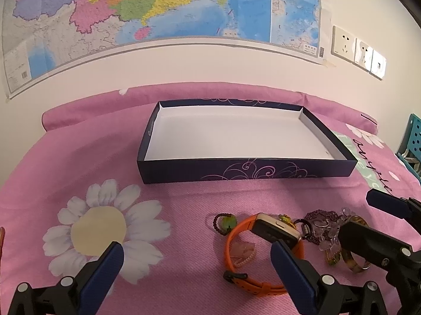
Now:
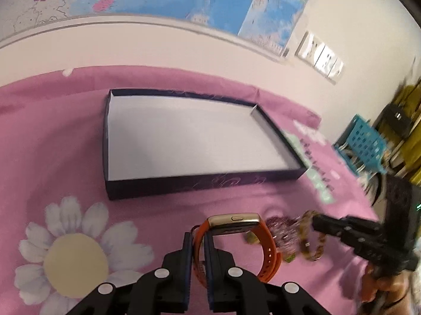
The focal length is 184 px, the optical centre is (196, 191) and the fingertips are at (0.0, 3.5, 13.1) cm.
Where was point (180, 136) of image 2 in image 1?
[221, 136]
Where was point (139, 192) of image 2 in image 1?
[170, 176]
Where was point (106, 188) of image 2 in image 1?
[140, 171]
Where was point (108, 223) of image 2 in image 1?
[137, 200]
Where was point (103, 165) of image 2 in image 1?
[139, 151]
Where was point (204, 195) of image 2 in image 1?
[237, 184]
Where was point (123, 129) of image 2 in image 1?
[167, 130]
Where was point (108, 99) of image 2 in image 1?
[157, 109]
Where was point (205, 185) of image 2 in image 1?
[237, 173]
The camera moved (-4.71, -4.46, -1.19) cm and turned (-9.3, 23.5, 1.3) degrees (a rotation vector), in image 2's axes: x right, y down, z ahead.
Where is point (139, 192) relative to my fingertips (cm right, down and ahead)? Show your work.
Same point in image 1: (170, 176)
Lens distortion: small
With the camera's turn undone = (170, 176) rotated by (9.3, -23.5, -1.3) degrees = (80, 141)
Disparity in x = 80 - 139 = -59 px
Pixels from centre = 80 - 196 = -116 px
Depth = (focal length * move right - pixels from centre * move ahead) / disparity = (184 * (-4.71) - (-116) * (-1.19)) / (-59) = (-866.64 - 138.04) / (-59) = -1004.68 / (-59) = 17.0 cm
Right of the camera: about -5.4 cm
Down from the camera: about 0.2 cm
Offset = (right, down, depth) - fingertips = (-5.4, 0.2, 17.0) - (0.0, 3.5, 13.1) = (-5.4, -3.3, 3.9) cm
Between the fingers? no
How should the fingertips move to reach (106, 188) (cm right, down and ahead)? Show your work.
Same point in image 1: (140, 171)
Lens distortion: small
With the camera's turn undone = (140, 171) rotated by (9.3, -23.5, -1.3) degrees = (34, 133)
Disparity in x = 34 - 106 = -72 px
Pixels from centre = 34 - 196 = -162 px
Depth = (focal length * move right - pixels from centre * move ahead) / disparity = (184 * (-4.71) - (-162) * (-1.19)) / (-72) = (-866.64 - 192.78) / (-72) = -1059.42 / (-72) = 14.7 cm
Right of the camera: about -7.9 cm
Down from the camera: about -0.2 cm
Offset = (right, down, depth) - fingertips = (-7.9, -0.2, 14.7) - (0.0, 3.5, 13.1) = (-7.9, -3.7, 1.6) cm
Between the fingers? no
